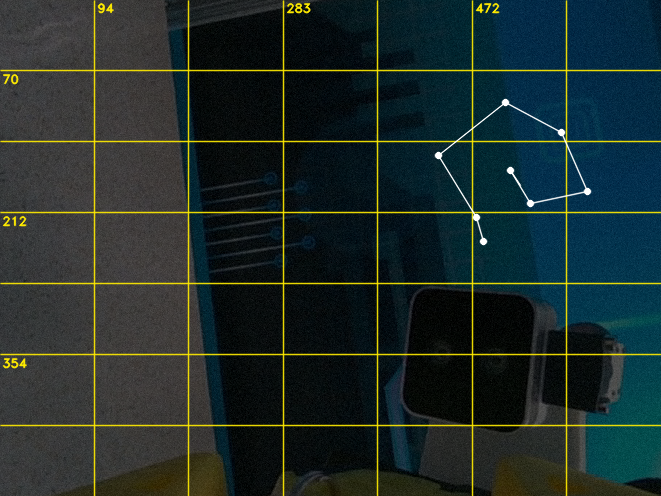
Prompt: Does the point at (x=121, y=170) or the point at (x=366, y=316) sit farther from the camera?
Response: point at (x=366, y=316)

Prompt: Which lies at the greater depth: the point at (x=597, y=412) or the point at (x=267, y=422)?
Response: point at (x=267, y=422)

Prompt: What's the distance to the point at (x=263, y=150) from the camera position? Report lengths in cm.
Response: 76.2

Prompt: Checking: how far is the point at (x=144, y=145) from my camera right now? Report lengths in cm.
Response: 59.7

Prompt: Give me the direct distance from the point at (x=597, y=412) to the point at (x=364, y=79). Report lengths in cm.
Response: 65.5

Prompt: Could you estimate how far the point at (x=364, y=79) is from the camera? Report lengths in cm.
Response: 75.3

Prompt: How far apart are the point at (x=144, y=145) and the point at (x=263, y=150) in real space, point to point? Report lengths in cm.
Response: 19.7

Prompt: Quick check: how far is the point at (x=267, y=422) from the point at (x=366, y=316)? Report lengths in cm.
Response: 18.3

